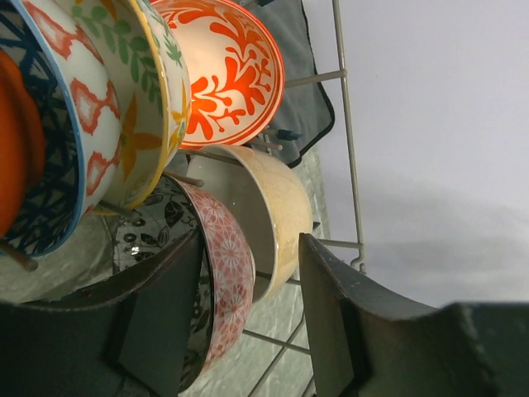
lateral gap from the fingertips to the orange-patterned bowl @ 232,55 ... Left 2 cm
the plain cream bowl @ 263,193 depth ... 19 cm
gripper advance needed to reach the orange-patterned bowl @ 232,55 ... 14 cm
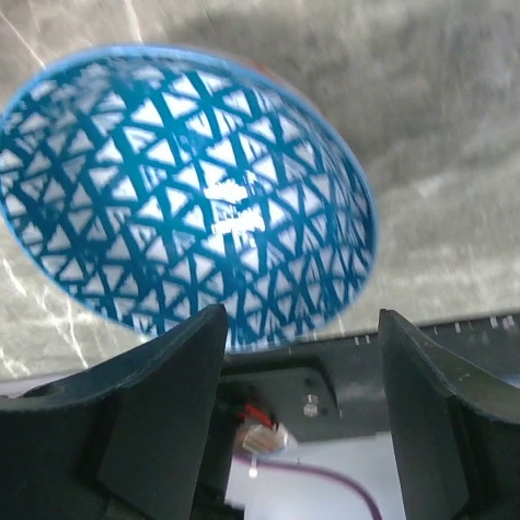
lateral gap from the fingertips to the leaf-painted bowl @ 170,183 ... Left 5 cm
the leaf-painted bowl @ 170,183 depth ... 17 cm
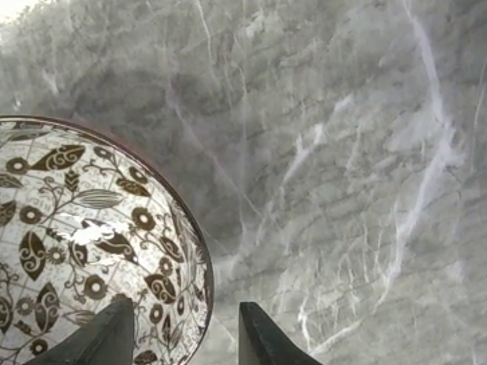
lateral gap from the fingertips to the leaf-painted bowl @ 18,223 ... Left 7 cm
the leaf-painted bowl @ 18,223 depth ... 22 cm
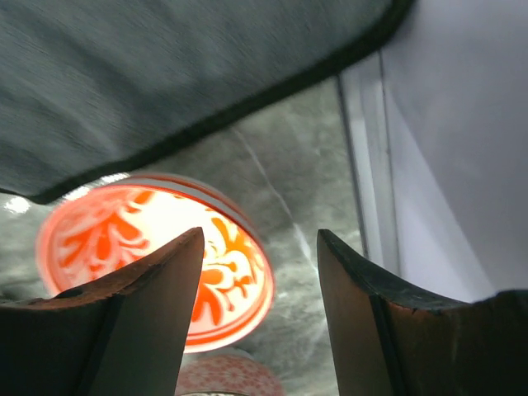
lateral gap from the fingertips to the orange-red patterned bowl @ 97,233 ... Left 9 cm
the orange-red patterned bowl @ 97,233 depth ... 18 cm
